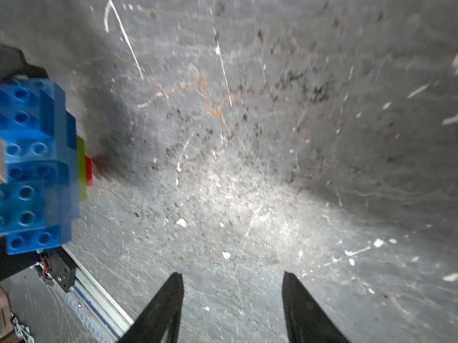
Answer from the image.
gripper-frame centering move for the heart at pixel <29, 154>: Left 14.7cm / up 3.8cm.
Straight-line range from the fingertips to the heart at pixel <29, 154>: 16.4cm.
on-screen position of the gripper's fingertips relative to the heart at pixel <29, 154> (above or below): Below.
